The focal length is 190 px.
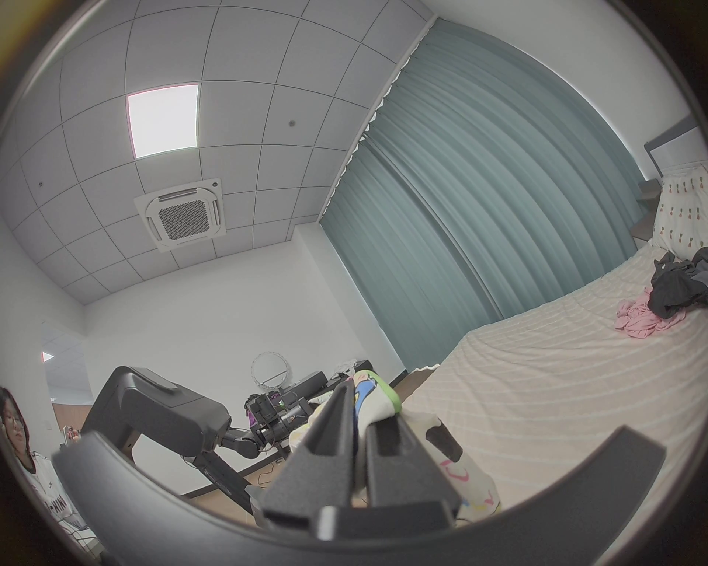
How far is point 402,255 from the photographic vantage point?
2166mm

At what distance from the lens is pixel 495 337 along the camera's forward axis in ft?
3.803

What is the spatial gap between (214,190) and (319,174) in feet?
4.352

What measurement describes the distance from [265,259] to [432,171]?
268.0 cm

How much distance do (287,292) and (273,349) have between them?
0.892 m

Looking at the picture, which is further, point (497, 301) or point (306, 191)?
point (306, 191)

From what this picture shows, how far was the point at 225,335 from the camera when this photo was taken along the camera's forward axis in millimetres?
2233

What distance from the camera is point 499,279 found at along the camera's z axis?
1.417m

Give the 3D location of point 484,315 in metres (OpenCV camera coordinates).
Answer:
(1.253, 0.306, 1.592)

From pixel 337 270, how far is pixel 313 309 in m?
0.722

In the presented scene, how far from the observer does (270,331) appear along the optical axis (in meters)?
2.513

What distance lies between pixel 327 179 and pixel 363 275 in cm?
149.5

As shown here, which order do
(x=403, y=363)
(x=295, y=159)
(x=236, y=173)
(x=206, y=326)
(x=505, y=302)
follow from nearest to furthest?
(x=505, y=302)
(x=236, y=173)
(x=295, y=159)
(x=206, y=326)
(x=403, y=363)

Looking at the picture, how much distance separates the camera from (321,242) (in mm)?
3146

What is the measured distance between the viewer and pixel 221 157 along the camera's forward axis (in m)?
1.405

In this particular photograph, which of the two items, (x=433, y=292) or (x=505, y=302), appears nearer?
(x=505, y=302)

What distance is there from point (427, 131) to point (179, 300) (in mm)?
3662

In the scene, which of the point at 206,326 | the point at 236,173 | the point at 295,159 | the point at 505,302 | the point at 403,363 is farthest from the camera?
the point at 403,363

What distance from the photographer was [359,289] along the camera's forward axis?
9.844 ft

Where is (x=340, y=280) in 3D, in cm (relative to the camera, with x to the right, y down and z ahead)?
(-19.7, -4.6, 297.6)

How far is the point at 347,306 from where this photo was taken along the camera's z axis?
9.260 ft

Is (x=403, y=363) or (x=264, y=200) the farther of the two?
(x=403, y=363)

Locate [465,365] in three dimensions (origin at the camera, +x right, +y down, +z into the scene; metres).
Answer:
(0.738, 0.541, 1.089)
